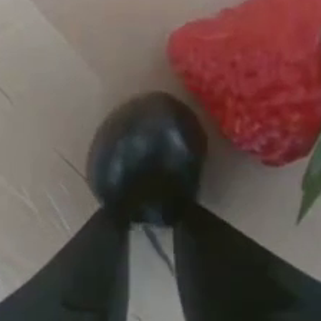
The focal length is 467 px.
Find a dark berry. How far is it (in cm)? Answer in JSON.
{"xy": [148, 155], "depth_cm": 8.7}
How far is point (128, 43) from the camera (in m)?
0.097
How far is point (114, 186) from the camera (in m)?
0.090
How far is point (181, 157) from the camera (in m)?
0.088
